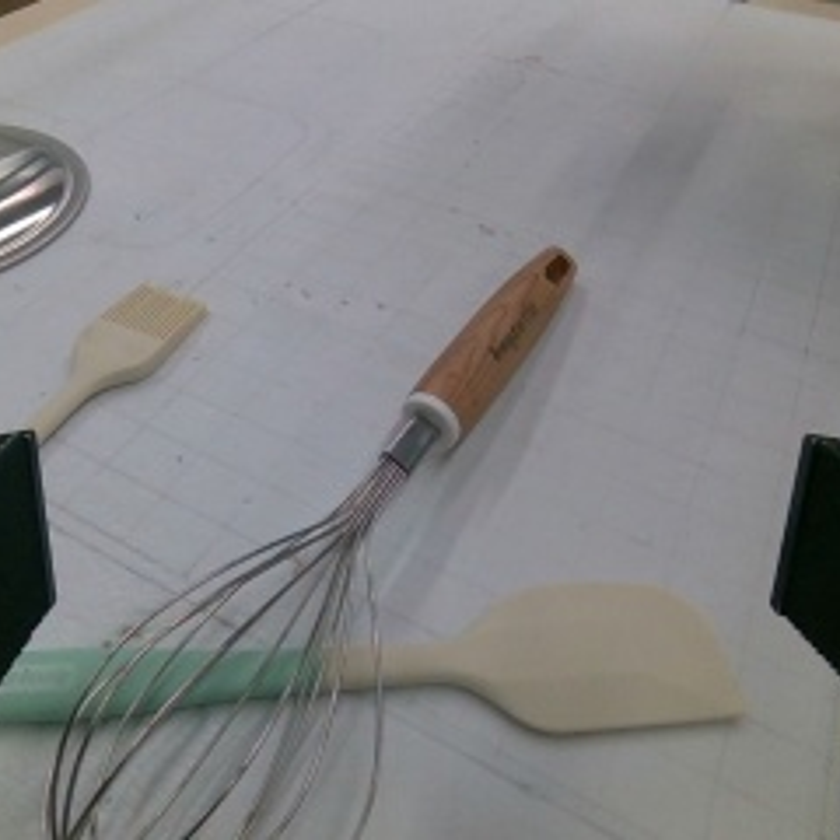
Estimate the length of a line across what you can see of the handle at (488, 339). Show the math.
Real size ≈ 2.2 cm
Edge pixels: (467, 323), (520, 363)
Apparent size = √((520 - 467)² + (363 - 323)²) = 66 px
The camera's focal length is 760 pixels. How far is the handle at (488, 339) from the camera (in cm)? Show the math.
Depth = focal length · real size / apparent size = 760 · 2.2 / 66 = 25.3 cm
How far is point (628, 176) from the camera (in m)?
0.375
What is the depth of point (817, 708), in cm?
19.2
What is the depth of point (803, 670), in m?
0.199
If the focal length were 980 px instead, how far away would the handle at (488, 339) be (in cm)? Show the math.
Depth = focal length · real size / apparent size = 980 · 2.2 / 66 = 32.7 cm
